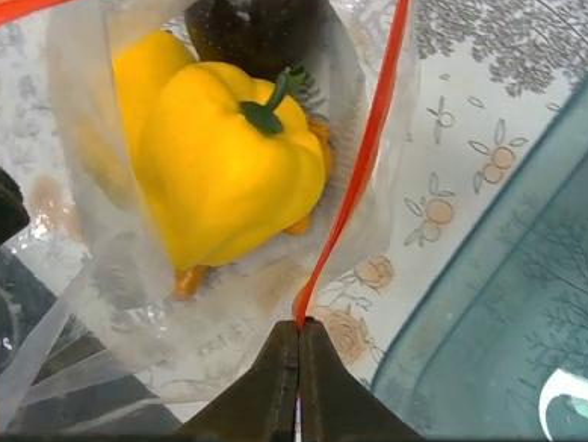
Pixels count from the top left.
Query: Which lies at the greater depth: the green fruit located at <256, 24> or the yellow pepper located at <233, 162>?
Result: The green fruit
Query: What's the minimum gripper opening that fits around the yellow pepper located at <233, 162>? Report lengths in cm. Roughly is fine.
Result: 8 cm
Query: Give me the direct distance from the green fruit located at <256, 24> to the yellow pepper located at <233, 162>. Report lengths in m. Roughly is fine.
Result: 0.08 m
